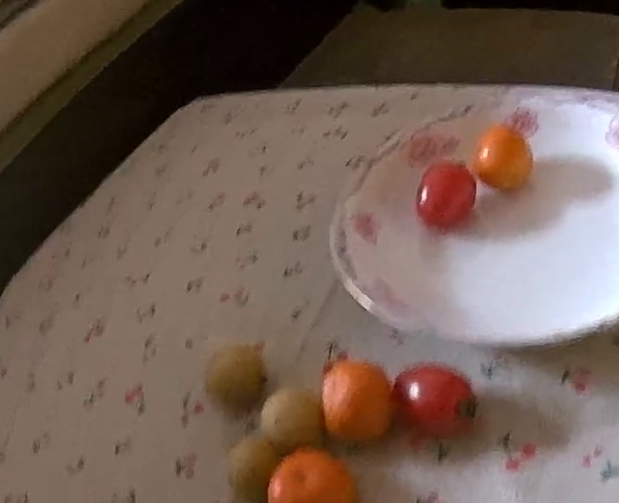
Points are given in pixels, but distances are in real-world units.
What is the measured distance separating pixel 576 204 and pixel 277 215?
0.595 feet

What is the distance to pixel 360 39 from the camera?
59.3cm

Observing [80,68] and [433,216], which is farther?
[80,68]

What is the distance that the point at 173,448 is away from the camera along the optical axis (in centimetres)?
30.7

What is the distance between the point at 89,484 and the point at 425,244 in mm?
213

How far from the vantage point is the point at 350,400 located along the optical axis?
0.258 meters

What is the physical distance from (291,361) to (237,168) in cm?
19.4

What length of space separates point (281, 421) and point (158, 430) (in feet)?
0.272

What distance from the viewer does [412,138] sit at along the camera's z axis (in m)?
0.374

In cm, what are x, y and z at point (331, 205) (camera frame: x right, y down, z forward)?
(1.3, -2.8, 40.3)

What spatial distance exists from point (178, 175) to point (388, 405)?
0.970ft

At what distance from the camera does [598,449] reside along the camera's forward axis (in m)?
0.231

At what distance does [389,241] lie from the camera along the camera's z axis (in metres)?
0.340

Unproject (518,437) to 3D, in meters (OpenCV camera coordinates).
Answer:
(0.084, 0.075, 0.248)

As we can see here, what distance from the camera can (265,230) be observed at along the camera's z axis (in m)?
0.407

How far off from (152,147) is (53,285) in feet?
0.517

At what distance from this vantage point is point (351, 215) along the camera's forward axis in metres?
0.341

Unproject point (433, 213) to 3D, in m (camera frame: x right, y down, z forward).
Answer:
(0.063, -0.020, 0.334)

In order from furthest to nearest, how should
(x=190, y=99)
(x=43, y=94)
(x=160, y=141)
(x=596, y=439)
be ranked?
(x=190, y=99)
(x=160, y=141)
(x=43, y=94)
(x=596, y=439)

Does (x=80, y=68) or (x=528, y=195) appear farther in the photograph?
(x=80, y=68)

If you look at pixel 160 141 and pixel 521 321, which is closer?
pixel 521 321

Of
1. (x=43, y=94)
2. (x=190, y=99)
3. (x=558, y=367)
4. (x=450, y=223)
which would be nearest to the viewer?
(x=558, y=367)

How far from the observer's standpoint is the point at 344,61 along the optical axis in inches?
22.37
